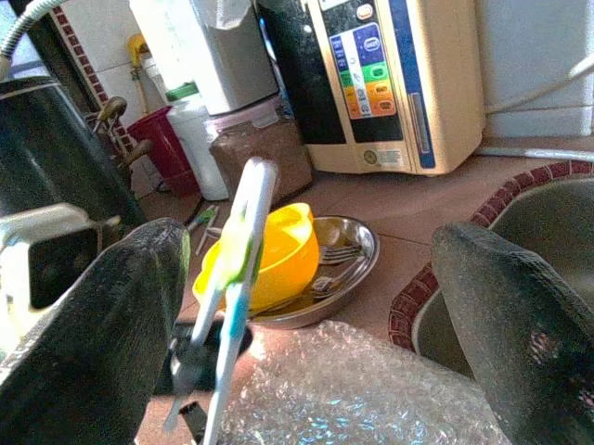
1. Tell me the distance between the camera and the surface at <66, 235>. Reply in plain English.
It's 0.194 metres away.
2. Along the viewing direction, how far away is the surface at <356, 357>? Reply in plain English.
Maybe 0.229 metres.
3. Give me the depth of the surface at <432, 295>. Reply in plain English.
Close to 0.313 metres.
